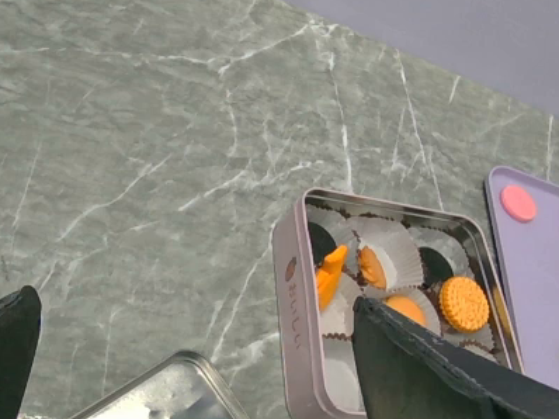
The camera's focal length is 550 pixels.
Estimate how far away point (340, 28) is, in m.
0.667
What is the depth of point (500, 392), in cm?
8.3
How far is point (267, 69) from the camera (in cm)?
58.5
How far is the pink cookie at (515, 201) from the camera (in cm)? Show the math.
Actual span ~ 4.5 cm
Opposite edges: (503, 189), (533, 218)
Span in pixels = sqrt((533 - 503)**2 + (218 - 189)**2) = 42 px
Distance = focal length * actual span / span in pixels = 550 * 4.5 / 42 = 58.9 cm
